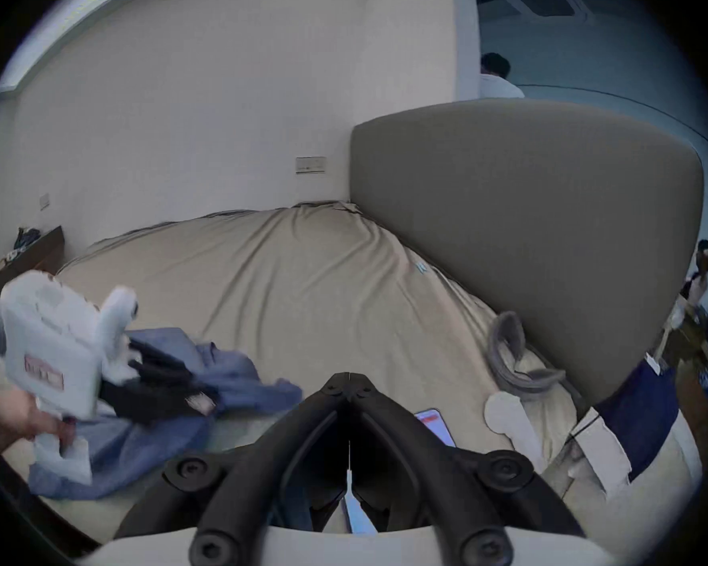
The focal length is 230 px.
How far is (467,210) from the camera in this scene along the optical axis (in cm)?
51.4

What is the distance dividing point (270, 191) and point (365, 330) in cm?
116.3

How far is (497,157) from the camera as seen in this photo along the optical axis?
38.4 centimetres

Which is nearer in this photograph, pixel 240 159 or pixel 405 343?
pixel 405 343

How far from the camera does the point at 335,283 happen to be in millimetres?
592

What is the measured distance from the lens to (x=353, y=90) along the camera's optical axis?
1.056 meters

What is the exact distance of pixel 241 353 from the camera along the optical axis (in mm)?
368

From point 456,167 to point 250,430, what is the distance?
706 mm

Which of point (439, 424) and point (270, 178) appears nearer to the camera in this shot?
point (439, 424)

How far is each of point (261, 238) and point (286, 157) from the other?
0.651 metres

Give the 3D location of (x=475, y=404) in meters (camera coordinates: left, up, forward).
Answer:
(-0.197, -0.195, 0.301)

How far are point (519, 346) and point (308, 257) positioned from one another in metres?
0.628

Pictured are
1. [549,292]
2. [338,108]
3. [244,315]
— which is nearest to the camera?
[549,292]

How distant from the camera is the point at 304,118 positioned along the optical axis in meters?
1.079

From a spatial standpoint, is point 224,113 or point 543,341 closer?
point 543,341

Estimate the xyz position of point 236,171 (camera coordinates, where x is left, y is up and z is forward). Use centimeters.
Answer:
(68.5, 65.3, 111.4)

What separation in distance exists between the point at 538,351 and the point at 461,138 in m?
0.533

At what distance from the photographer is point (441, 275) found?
63.1cm

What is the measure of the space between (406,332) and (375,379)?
0.132 metres

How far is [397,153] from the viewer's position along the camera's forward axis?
2.519 ft

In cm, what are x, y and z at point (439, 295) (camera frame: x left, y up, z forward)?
(-21.8, -3.2, 55.1)

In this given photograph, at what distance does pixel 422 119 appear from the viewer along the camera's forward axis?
0.578 m

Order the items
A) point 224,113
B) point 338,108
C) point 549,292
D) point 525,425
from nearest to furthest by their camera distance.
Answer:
point 525,425
point 549,292
point 224,113
point 338,108
